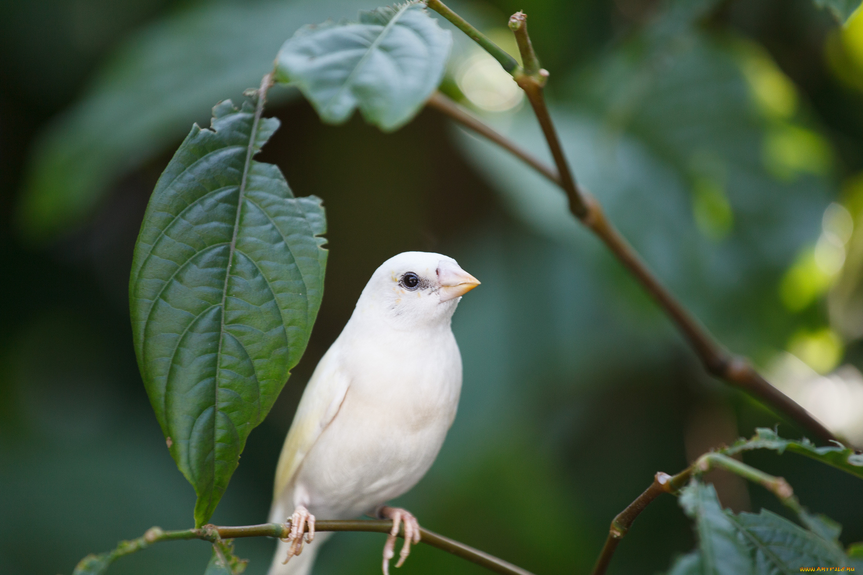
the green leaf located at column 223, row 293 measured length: 8.4 centimetres.
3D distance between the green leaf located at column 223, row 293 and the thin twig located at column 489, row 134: 11.6 centimetres.
